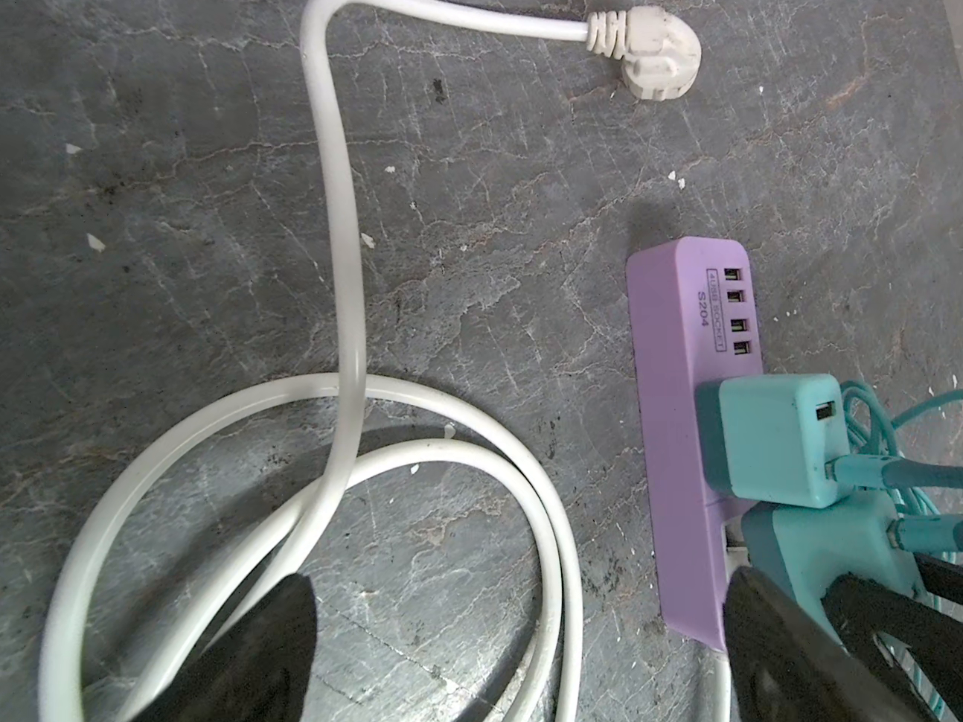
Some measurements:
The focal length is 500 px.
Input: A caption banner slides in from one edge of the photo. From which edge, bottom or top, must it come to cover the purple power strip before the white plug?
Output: bottom
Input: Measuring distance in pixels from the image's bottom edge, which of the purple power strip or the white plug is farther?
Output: the white plug
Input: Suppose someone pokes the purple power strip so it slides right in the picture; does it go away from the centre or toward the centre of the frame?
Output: away from the centre
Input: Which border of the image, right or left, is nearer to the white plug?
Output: right
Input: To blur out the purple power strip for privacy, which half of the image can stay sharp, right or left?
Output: left
